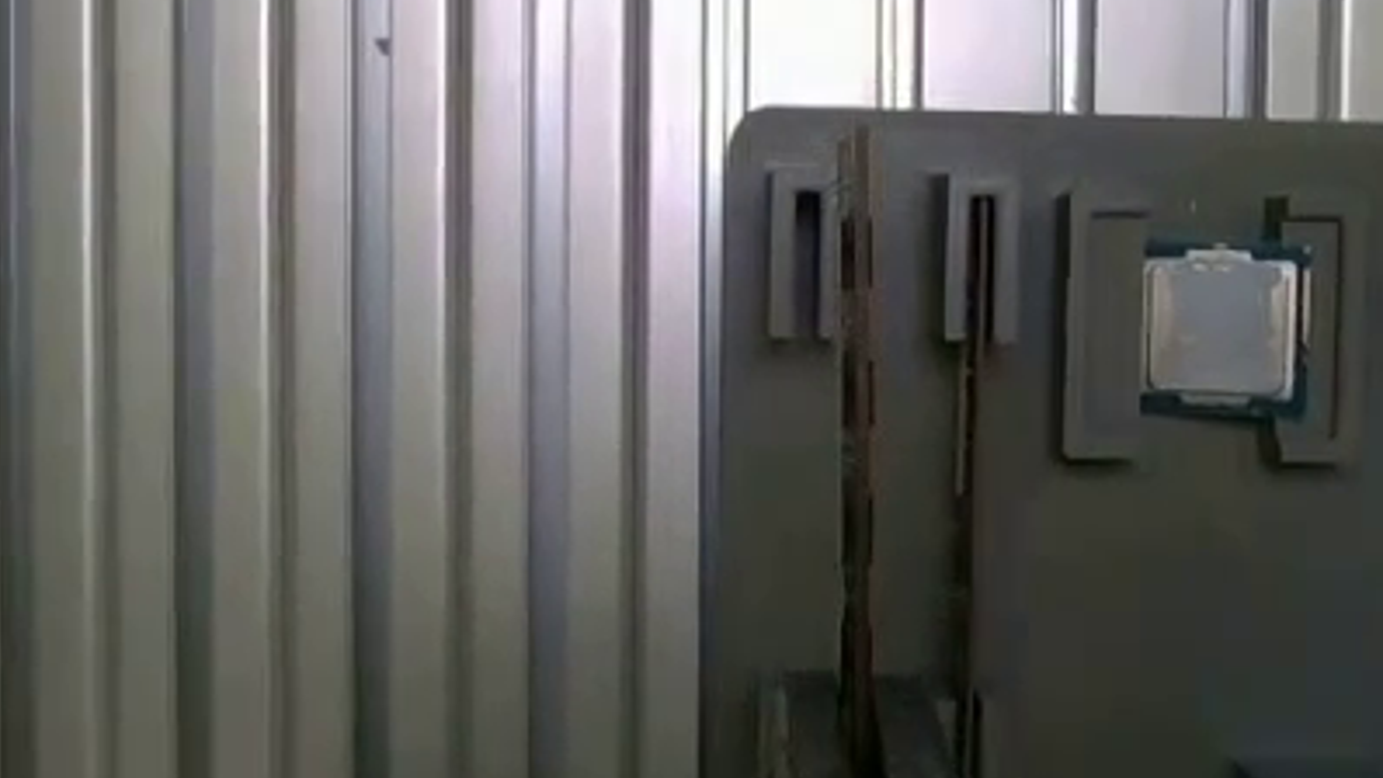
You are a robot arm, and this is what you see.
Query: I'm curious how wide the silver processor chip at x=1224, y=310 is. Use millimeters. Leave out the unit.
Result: 32
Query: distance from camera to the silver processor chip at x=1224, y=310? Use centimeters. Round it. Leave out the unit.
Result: 29
